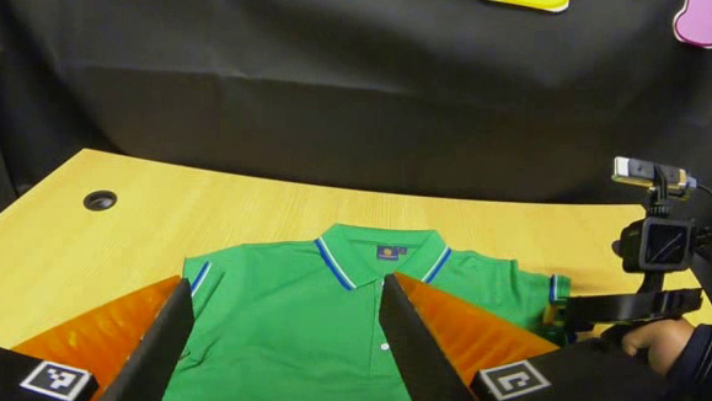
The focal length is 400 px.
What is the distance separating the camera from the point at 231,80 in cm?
52.8

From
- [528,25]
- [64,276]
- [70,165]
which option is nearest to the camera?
[64,276]

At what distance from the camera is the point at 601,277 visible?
0.475 m

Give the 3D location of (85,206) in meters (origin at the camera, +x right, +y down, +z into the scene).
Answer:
(-0.390, 0.028, 0.479)

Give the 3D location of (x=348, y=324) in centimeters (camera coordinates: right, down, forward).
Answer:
(-0.4, 15.2, 40.6)

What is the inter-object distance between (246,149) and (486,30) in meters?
0.418

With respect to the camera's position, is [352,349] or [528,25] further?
[528,25]

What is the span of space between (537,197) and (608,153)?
0.153 m

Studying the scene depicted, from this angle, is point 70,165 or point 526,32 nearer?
point 526,32

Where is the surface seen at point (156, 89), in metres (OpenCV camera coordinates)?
(-0.311, -0.190, 0.533)

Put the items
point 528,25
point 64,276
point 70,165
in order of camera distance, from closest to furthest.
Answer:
point 64,276 < point 528,25 < point 70,165

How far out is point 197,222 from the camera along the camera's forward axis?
51.0cm

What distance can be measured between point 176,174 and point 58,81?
0.300 m

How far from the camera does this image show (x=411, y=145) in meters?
0.587

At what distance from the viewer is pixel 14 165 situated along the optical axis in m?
0.607

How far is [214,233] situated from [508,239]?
1.354 feet

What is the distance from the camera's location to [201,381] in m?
0.312

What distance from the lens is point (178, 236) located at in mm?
478

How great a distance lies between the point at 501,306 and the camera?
43.3cm

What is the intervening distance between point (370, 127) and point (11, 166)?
2.495 ft

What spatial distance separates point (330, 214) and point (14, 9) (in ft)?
2.271

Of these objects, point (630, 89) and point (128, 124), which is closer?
point (630, 89)

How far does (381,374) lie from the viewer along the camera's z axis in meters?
0.350
